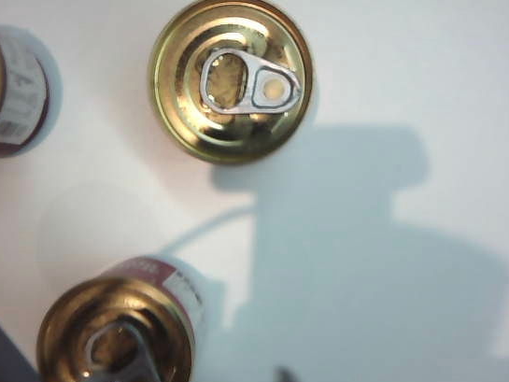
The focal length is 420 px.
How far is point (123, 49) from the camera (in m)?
0.18
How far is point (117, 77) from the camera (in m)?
0.18
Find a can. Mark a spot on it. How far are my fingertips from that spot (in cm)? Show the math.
Where the fingertips would meet: pixel (193, 373), depth ≈ 9.6 cm
Can: pixel (231, 66), depth ≈ 14.1 cm
Forward = object depth - fingertip depth = 14.1 - 9.6 = 4.5 cm
Right of the fingertips ≈ 0.8 cm
Down from the fingertips ≈ -8.4 cm
Straight-line distance = √(forward² + right² + down²) = √(4.5² + 0.8² + (-8.4)²) = 9.6 cm
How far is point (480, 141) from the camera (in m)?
0.17
